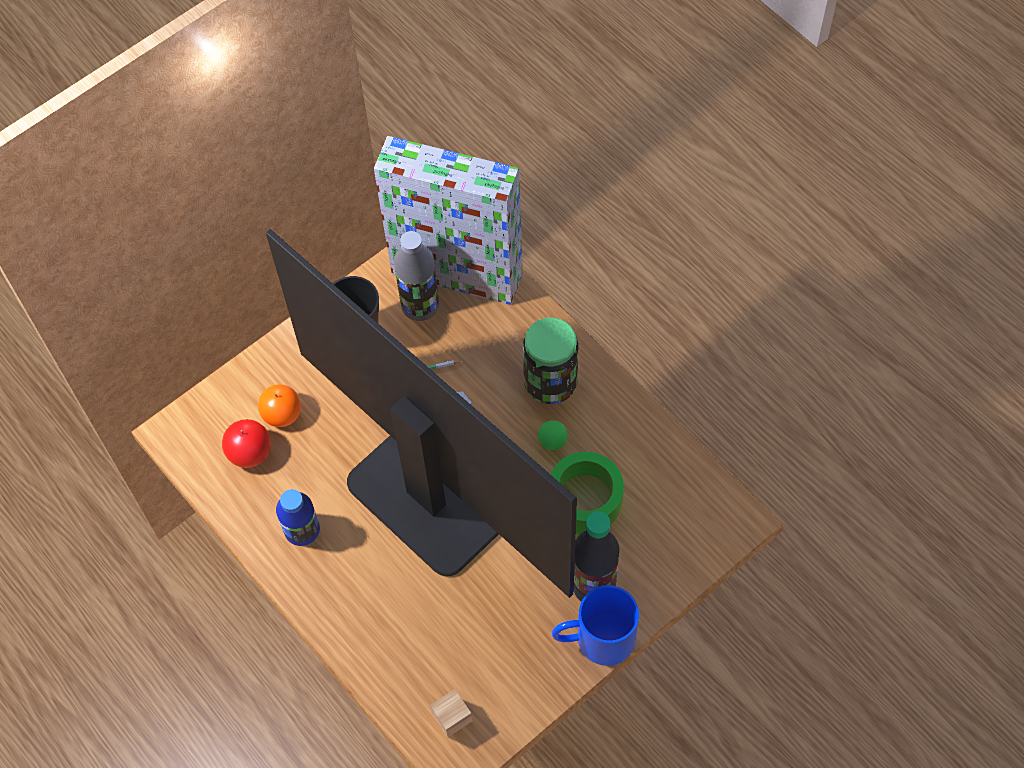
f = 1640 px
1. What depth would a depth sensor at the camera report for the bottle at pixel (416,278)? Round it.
2.4 m
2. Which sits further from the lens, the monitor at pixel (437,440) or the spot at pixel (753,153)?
the spot at pixel (753,153)
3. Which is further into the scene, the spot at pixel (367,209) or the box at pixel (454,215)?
the spot at pixel (367,209)
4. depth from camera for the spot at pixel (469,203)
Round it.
2.3 m
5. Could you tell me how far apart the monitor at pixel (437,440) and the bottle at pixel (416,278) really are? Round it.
0.3 m
